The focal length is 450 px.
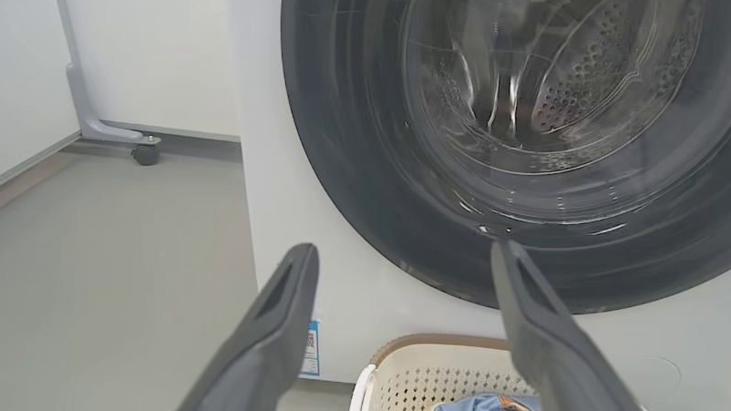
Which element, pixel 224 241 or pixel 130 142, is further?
pixel 130 142

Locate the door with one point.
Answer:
(340,130)

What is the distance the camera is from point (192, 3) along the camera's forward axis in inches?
33.38

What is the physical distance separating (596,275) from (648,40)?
0.680 feet

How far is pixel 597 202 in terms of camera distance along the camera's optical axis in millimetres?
401

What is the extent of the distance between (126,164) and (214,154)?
0.20 m

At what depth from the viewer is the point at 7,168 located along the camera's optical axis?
2.860 feet

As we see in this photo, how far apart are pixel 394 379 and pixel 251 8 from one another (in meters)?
0.40

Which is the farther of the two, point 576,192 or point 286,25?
point 576,192

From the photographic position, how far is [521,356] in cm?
8.5

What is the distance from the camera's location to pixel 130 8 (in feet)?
2.87

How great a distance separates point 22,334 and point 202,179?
0.45 meters

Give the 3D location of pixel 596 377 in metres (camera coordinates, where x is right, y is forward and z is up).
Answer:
(0.036, 0.069, -0.027)

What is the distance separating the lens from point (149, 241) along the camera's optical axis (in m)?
0.84

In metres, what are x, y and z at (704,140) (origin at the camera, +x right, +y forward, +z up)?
(0.284, 0.351, 0.054)

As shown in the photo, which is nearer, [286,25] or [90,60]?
[286,25]

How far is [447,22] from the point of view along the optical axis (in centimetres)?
34.9

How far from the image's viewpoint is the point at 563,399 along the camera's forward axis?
0.227 feet
